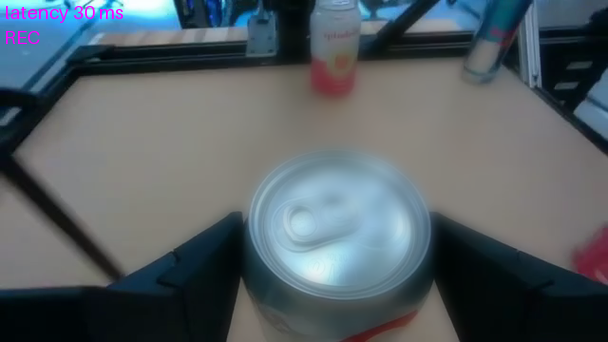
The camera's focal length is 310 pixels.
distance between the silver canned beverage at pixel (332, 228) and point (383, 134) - 352 mm
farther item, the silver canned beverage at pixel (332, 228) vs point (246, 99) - point (246, 99)
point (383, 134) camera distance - 422 mm
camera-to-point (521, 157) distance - 386 mm
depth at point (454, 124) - 436 mm
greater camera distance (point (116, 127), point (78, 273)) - point (116, 127)
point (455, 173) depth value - 369 mm
